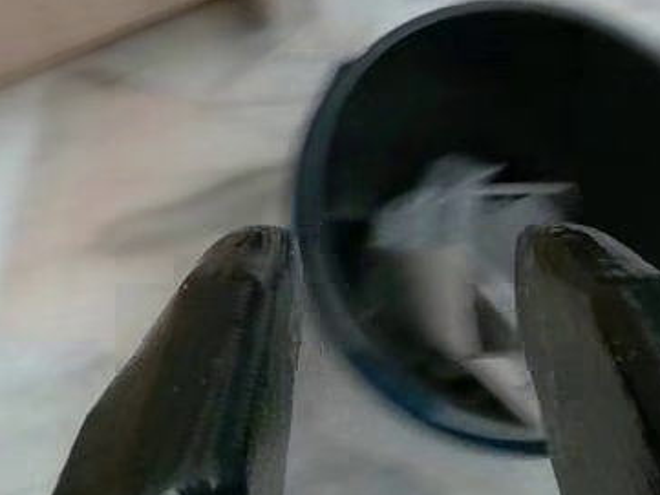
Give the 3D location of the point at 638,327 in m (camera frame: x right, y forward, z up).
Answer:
(0.029, 0.069, -0.008)

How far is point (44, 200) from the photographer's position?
0.789m

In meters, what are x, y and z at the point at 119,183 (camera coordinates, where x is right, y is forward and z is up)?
(-0.224, 0.797, 0.068)

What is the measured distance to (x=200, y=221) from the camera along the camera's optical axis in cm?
78.7

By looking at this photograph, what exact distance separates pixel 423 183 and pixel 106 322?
1.108ft

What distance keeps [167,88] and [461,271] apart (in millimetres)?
396

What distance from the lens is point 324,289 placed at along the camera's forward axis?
45.6cm

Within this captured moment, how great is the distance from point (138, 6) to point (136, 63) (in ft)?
0.354

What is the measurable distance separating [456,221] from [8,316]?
44.2cm

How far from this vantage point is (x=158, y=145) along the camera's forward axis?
808mm

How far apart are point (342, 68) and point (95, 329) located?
397 mm

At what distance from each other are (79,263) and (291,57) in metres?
0.317

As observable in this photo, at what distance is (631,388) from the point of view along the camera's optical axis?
0.221 ft

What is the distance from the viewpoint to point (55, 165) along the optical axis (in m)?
0.801

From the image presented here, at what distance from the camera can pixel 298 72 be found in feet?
2.698

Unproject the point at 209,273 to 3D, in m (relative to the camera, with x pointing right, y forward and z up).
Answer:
(-0.013, 0.083, -0.003)

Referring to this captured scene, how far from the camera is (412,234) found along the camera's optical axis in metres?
0.646

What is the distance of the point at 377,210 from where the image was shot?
2.219ft
